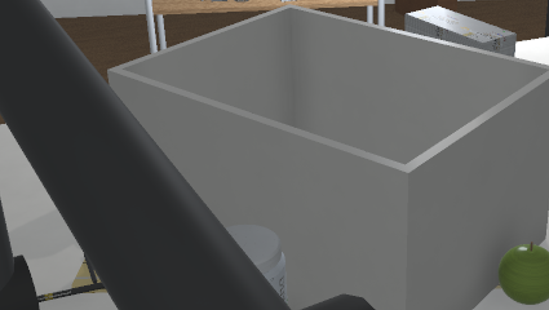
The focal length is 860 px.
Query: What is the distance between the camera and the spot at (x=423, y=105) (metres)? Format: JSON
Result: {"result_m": 1.053}
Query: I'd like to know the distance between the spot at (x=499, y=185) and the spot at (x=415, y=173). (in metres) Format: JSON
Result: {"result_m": 0.177}
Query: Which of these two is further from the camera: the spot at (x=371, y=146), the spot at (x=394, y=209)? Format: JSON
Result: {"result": "spot at (x=371, y=146)"}
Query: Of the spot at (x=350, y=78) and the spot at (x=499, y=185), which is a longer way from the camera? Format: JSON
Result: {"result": "spot at (x=350, y=78)"}
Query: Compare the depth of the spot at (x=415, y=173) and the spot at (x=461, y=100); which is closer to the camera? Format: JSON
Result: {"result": "spot at (x=415, y=173)"}
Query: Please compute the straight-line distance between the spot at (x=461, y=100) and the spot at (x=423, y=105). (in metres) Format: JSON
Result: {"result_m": 0.059}
